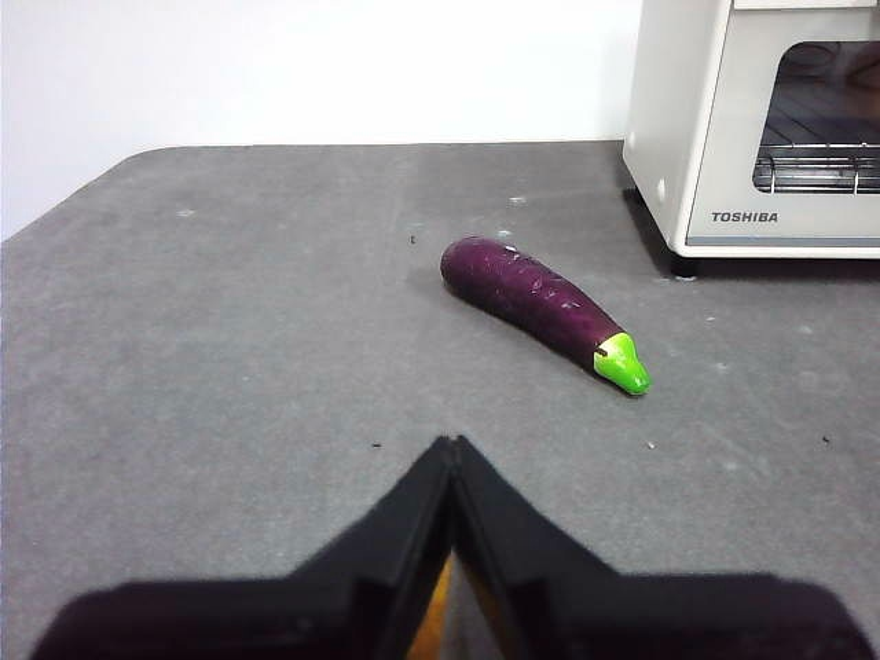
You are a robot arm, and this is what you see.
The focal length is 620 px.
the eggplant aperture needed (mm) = 40
